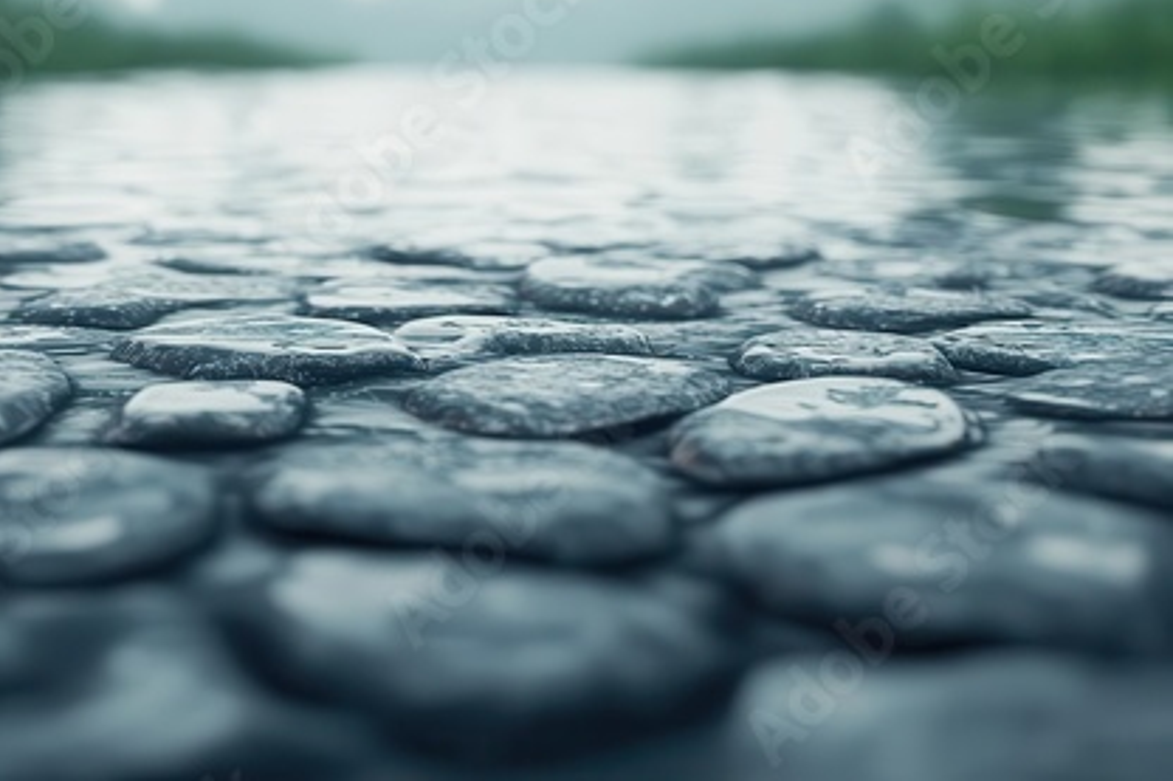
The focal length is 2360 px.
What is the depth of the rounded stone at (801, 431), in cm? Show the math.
Opposite edges: (667, 452), (966, 415)
Real size ≈ 8.2 cm
Size in pixels = √((966 - 667)² + (452 - 415)²) = 301 px
Depth = focal length × real size / size in pixels = 2360 × 8.2 / 301 = 64.3 cm
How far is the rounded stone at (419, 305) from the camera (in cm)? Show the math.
Opposite edges: (300, 302), (517, 302)
Real size ≈ 8.0 cm
Size in pixels = 517 - 300 = 217 px
Depth = focal length × real size / size in pixels = 2360 × 8.0 / 217 = 87.0 cm
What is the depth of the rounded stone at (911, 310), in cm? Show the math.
Opposite edges: (790, 311), (1033, 311)
Real size ≈ 8.6 cm
Size in pixels = 1033 - 790 = 243 px
Depth = focal length × real size / size in pixels = 2360 × 8.6 / 243 = 83.5 cm
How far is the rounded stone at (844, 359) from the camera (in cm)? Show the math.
Opposite edges: (732, 355), (947, 358)
Real size ≈ 6.7 cm
Size in pixels = √((947 - 732)² + (358 - 355)²) = 215 px
Depth = focal length × real size / size in pixels = 2360 × 6.7 / 215 = 73.5 cm
